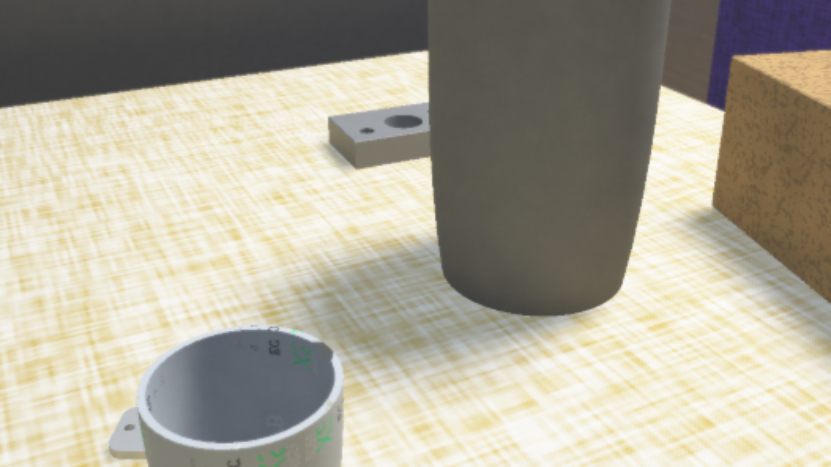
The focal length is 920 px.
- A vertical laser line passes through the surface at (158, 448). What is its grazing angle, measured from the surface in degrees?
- 2 degrees
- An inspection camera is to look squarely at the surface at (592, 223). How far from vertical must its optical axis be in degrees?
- 86 degrees
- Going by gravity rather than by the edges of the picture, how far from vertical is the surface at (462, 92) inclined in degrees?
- 1 degree
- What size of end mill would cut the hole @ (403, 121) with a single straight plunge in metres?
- 0.026 m
